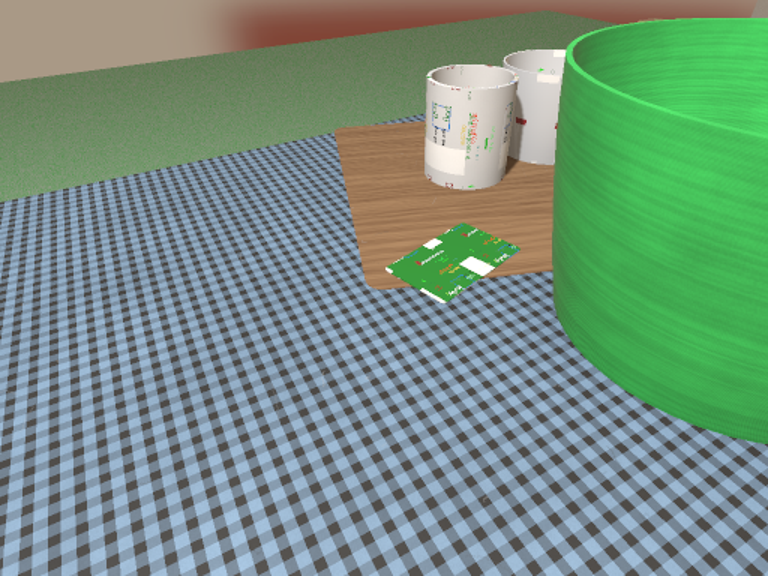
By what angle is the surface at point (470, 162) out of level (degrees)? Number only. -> 89
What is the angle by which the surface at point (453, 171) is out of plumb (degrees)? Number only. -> 1
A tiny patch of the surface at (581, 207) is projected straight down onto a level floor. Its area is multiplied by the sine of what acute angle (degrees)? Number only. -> 8
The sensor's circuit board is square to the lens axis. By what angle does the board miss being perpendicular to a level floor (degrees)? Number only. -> 38
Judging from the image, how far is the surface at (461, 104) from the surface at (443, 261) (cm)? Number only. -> 13.4
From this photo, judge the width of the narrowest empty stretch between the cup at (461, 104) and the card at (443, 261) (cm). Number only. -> 5.8
